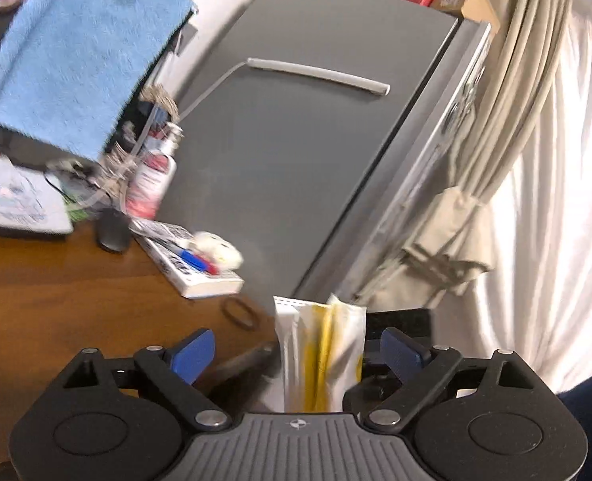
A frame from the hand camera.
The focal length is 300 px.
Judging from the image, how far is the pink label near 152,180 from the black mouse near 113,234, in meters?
0.150

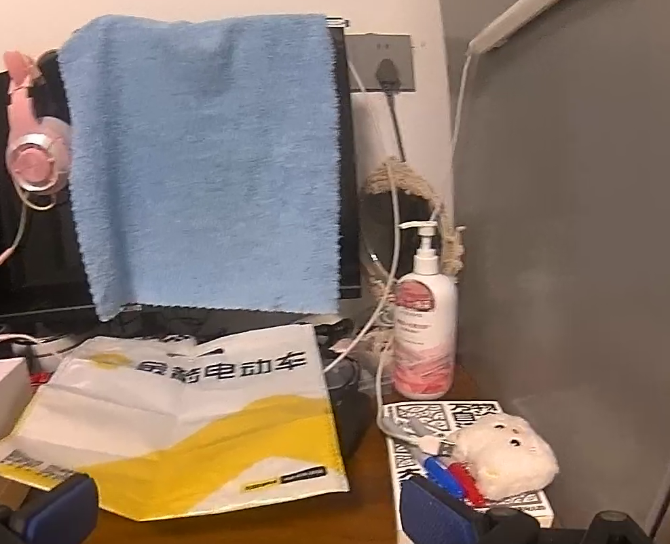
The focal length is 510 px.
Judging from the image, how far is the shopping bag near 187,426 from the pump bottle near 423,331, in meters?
0.258

